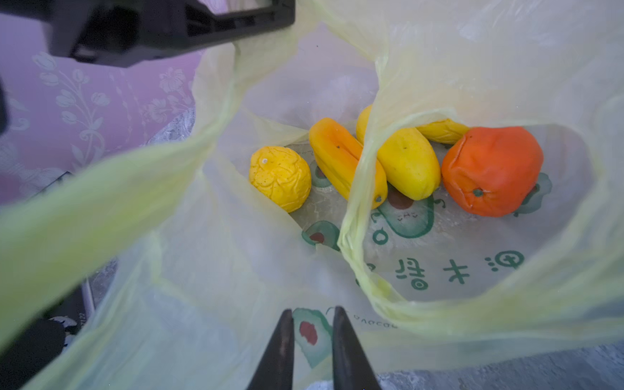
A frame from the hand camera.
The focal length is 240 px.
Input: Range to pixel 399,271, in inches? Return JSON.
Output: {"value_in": 8.8}
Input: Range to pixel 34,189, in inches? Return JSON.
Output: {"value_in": 16.7}
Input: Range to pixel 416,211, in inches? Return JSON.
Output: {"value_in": 9.7}
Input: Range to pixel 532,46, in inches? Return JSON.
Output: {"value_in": 4.2}
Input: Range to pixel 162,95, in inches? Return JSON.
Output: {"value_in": 18.6}
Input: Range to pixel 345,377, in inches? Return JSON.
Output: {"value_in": 2.6}
